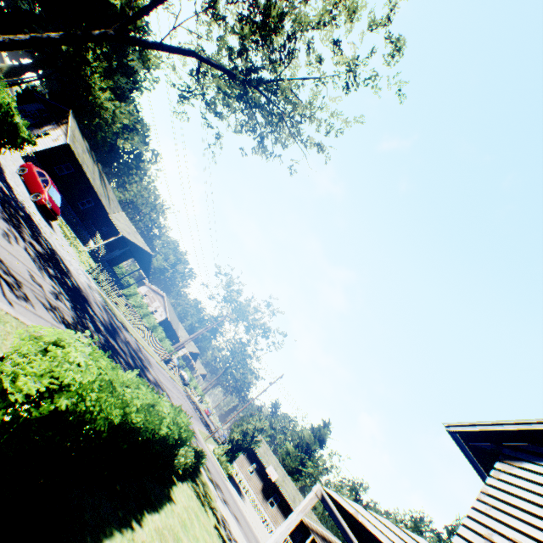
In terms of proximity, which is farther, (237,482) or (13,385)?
(237,482)

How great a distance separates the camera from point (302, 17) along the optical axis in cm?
1273

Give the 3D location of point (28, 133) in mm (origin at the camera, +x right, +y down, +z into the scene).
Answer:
(-13346, -7570, 14906)

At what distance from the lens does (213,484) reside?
62.6 ft

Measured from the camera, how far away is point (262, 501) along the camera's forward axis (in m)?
39.4

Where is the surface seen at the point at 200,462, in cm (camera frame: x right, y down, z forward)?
(-413, 1116, 1584)

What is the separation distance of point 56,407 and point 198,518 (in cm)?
1208

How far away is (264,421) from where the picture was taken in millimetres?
33781

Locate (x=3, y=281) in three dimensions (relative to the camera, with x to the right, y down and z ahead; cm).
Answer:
(-740, 27, 750)

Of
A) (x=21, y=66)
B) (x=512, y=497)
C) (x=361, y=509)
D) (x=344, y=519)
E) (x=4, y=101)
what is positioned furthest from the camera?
(x=21, y=66)

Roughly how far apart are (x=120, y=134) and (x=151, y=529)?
6849 cm

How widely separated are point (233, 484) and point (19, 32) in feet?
267

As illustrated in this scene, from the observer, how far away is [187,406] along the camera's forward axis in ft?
118

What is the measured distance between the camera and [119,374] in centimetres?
472

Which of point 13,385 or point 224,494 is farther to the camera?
point 224,494

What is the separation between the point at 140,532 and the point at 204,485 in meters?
12.4

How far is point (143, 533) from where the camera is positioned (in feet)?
21.5

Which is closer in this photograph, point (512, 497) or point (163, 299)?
point (512, 497)

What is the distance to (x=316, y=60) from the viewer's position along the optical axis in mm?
14578

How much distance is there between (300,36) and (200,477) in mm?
25616

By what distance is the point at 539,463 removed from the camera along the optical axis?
6.27 m

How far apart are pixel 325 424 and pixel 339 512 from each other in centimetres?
5351

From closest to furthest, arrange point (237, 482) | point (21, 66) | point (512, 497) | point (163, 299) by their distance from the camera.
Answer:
point (512, 497)
point (237, 482)
point (163, 299)
point (21, 66)
